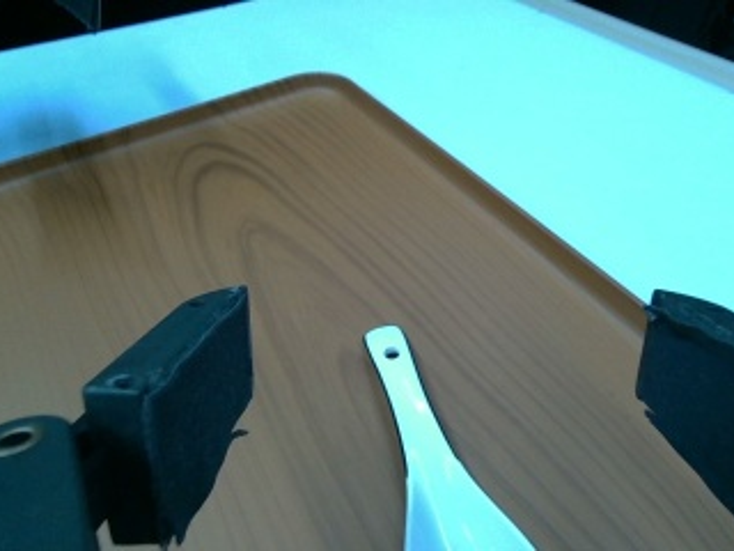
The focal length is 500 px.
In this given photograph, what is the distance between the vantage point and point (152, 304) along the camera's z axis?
246 millimetres

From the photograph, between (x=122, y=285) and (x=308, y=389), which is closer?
(x=308, y=389)

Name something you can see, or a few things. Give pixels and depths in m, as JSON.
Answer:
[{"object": "spoon", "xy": [427, 458], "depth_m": 0.175}]

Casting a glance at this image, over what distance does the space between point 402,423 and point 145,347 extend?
126mm

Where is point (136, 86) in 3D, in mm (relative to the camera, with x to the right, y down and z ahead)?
(-184, -152, 409)

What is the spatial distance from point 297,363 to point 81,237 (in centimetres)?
15.5

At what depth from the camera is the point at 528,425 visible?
18.8 centimetres

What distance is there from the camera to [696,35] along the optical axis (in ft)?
4.024

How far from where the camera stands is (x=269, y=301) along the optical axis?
0.241 meters

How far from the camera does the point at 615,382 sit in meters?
0.197

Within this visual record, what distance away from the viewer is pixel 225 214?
28.8 cm

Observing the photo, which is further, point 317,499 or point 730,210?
point 730,210

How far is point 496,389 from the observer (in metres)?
0.200

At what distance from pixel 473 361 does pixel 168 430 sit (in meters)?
0.159

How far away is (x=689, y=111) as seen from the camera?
33.8 centimetres

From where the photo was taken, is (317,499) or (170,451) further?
(317,499)

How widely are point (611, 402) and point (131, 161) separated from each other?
311mm

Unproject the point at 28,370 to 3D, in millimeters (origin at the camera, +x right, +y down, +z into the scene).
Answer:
(-146, 41, 224)
